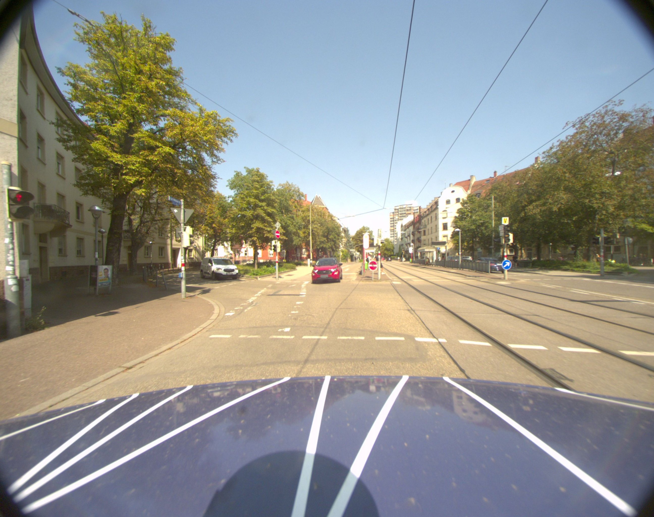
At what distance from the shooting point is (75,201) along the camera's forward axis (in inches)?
763

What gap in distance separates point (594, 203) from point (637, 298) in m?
13.3

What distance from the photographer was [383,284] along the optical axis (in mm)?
13566

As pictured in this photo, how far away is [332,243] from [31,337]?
155 feet

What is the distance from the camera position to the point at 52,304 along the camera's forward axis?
817cm

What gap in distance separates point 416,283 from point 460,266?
12.1m

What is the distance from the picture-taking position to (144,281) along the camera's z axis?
56.7ft

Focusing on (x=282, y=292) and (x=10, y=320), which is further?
(x=282, y=292)

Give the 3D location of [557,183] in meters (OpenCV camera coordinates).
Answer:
(19.90, -6.69, 19.97)

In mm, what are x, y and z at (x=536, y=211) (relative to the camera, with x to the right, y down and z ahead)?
(16951, -4051, 18685)

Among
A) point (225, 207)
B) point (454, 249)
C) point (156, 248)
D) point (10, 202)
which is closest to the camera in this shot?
point (10, 202)

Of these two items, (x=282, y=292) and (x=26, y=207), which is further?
(x=282, y=292)

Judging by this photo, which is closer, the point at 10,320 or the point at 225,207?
the point at 10,320

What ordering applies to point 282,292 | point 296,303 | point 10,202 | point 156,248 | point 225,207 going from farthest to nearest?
point 156,248
point 225,207
point 282,292
point 296,303
point 10,202

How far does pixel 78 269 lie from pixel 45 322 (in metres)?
19.6

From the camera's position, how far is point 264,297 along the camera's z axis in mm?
10305

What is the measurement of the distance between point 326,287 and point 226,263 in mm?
10838

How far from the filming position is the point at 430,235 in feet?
239

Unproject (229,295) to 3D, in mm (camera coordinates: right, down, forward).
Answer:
(-4845, 1671, 11230)

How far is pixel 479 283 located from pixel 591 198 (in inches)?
515

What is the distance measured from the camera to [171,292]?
472 inches

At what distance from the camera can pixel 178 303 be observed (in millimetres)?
9199

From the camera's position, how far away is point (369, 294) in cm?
1020
